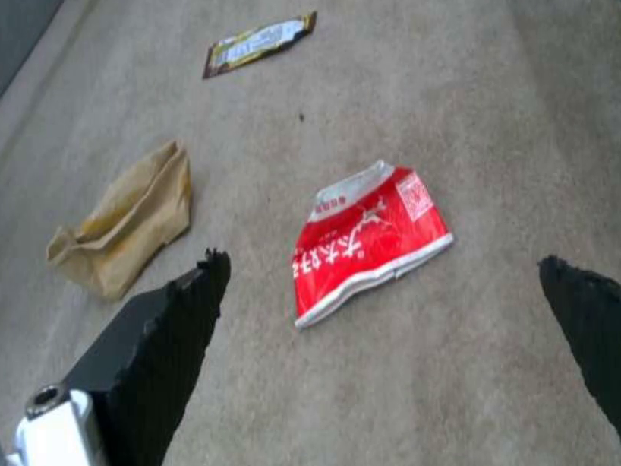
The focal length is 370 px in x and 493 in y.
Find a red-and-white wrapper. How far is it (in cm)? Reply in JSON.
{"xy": [373, 225], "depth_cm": 38.6}
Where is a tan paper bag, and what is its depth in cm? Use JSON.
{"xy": [141, 213], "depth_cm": 47.5}
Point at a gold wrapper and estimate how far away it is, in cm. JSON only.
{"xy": [232, 52], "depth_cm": 65.5}
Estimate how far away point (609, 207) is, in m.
0.341
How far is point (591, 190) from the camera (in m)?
0.353
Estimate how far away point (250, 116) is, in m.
0.566
